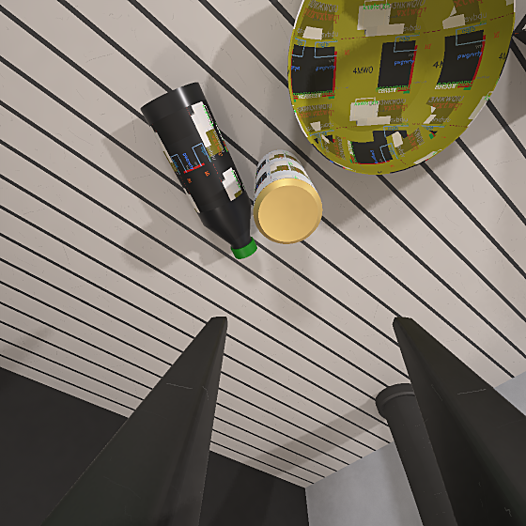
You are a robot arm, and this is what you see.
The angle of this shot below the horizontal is 60 degrees.
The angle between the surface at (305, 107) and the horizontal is 54 degrees.
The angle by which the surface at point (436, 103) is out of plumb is 38 degrees.
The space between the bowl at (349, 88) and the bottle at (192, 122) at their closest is 7 centimeters.
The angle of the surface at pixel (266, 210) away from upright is 90 degrees.
